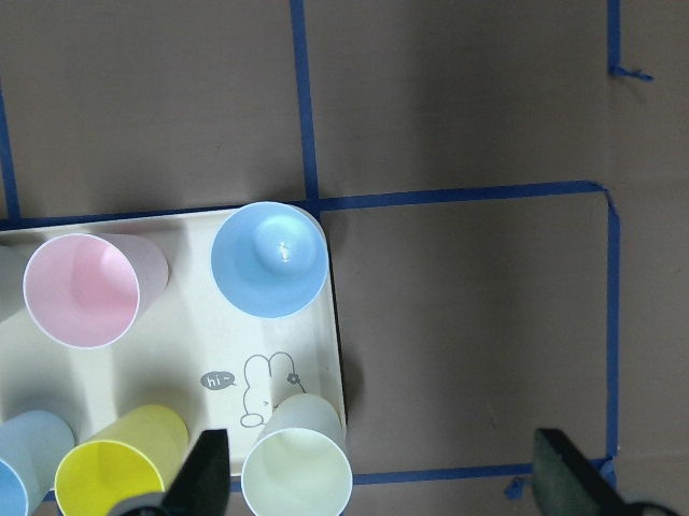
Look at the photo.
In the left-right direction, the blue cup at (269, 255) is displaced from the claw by 7.7 cm left.
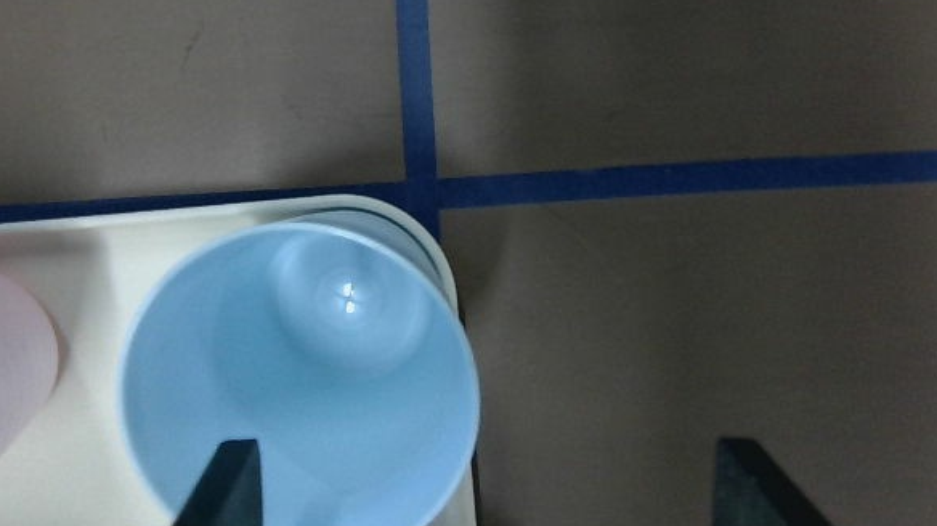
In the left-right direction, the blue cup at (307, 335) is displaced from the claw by 5.5 cm left.
